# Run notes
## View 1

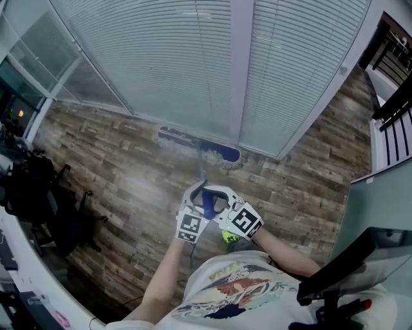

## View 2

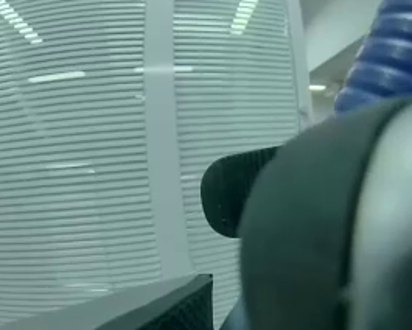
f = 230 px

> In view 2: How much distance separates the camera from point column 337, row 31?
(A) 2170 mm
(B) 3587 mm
A
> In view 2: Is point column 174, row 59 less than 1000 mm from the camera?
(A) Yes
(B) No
A
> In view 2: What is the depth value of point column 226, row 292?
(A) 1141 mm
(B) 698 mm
B
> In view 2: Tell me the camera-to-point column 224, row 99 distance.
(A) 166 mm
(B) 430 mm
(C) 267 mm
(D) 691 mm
D
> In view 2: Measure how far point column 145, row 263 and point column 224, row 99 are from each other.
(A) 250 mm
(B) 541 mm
B
